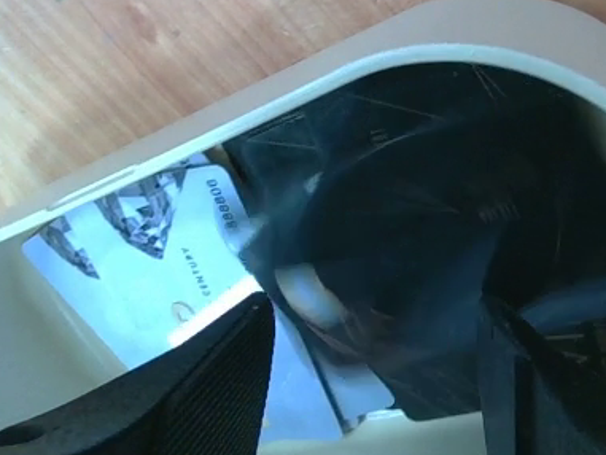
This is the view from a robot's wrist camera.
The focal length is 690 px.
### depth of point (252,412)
12.6 cm

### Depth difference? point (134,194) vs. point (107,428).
9.3 cm

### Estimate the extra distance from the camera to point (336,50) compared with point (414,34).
2.1 cm

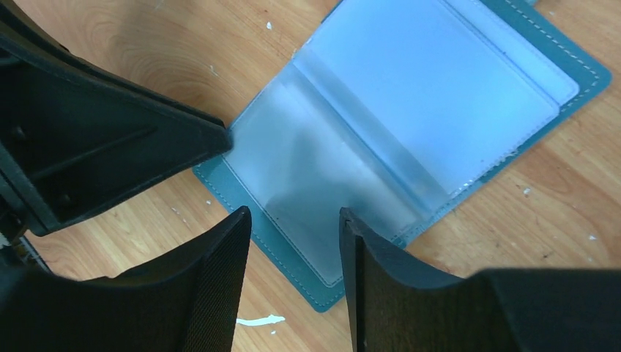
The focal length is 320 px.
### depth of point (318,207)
16.1 cm

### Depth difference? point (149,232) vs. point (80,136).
7.0 cm

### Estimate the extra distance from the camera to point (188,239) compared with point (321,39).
3.7 cm

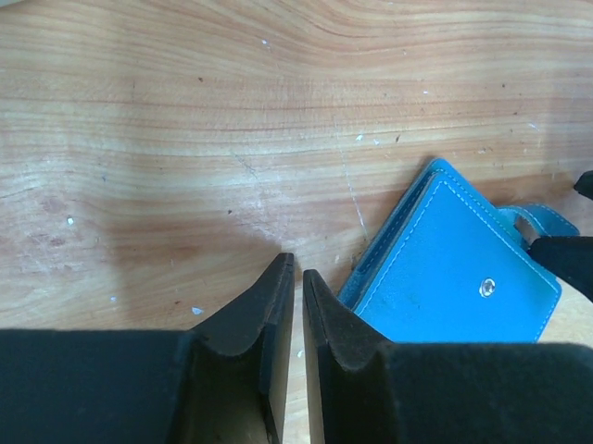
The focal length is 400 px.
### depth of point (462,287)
16.7 cm

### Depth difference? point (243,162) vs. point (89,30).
2.4 cm

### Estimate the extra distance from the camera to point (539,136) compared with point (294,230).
4.0 cm

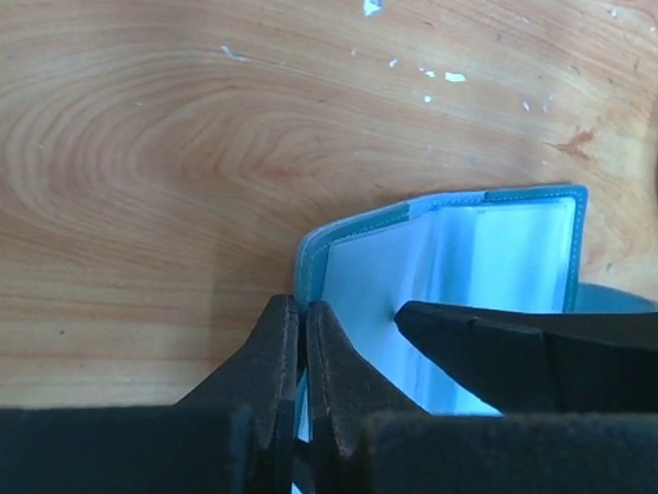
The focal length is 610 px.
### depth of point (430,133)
19.4 cm

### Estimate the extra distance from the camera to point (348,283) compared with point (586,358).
2.5 cm

